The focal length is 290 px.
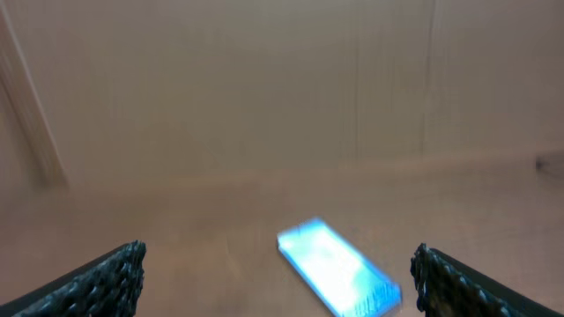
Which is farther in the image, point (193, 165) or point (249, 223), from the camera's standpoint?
point (193, 165)

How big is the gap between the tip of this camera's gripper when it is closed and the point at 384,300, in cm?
25.6

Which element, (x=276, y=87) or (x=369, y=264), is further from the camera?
(x=276, y=87)

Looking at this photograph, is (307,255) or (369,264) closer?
(369,264)

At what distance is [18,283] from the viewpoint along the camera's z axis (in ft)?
1.283

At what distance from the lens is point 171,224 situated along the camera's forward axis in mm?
482

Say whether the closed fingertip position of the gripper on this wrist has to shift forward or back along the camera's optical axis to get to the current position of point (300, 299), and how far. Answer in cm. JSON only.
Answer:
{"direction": "forward", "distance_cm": 22.2}

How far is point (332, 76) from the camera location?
1.866 ft

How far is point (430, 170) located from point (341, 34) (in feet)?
1.033

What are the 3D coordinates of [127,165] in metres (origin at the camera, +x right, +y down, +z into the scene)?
(-0.342, 0.013, 0.627)

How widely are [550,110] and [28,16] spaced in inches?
41.24

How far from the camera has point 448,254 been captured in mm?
355

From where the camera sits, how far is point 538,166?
20.86 inches

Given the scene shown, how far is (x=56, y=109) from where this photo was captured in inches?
22.96

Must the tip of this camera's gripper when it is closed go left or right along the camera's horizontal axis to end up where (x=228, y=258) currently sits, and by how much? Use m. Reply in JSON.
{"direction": "left", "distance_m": 0.073}

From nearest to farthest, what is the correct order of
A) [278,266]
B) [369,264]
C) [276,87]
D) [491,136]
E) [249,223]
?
[369,264]
[278,266]
[249,223]
[276,87]
[491,136]

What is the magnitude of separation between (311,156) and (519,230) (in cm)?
36.9

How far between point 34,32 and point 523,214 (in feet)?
2.895

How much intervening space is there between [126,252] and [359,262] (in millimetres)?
313

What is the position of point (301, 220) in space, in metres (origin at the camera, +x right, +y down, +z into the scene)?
(0.030, 0.097, 0.452)

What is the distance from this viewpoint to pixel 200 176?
0.639 metres

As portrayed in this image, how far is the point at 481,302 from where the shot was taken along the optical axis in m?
0.068

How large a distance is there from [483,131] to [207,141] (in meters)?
0.594

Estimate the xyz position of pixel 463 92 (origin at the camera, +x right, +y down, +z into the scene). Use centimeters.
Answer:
(37.3, -13.6, 58.4)

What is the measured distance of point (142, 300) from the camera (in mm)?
339

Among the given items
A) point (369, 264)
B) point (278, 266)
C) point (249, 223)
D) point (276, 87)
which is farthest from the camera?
point (276, 87)

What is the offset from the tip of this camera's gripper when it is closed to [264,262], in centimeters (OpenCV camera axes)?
(-2.3, 10.3, 28.1)
